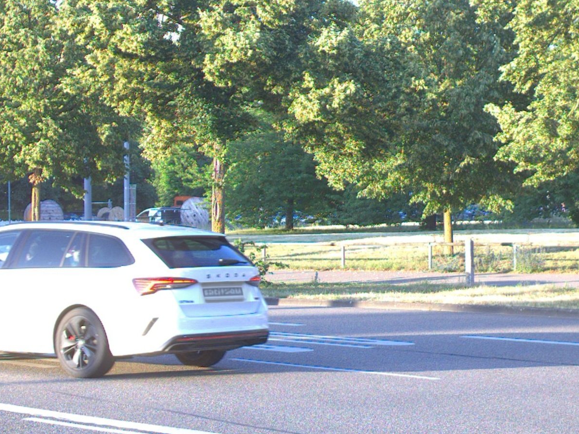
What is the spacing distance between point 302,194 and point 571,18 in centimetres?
5183

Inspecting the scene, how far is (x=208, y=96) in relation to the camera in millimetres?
33364

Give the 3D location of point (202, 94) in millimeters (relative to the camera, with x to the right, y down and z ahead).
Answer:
(-1813, -2550, 34618)

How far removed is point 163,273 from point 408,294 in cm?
1552

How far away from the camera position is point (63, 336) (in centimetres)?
1555

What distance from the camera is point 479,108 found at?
3742cm

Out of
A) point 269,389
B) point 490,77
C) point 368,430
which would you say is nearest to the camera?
point 368,430

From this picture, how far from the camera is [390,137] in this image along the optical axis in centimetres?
3343

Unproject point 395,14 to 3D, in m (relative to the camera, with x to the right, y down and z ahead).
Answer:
(2.51, -4.75, 39.04)

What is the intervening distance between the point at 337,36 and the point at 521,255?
10.9 metres

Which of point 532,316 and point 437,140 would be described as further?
point 437,140

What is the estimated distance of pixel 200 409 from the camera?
12.9 m

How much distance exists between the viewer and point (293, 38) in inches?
1282

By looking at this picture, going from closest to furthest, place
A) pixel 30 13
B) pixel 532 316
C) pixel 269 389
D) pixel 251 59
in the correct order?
pixel 269 389 → pixel 532 316 → pixel 251 59 → pixel 30 13

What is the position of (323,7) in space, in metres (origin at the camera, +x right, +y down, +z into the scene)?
(0.70, -4.22, 33.49)

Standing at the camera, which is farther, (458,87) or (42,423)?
(458,87)

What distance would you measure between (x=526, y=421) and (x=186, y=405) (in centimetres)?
278

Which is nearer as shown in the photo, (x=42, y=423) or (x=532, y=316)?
(x=42, y=423)

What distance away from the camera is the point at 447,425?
1217cm

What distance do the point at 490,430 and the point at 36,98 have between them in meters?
35.8

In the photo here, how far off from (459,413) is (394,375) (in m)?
3.08

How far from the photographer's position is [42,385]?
48.3 feet

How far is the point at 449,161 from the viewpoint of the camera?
125 feet
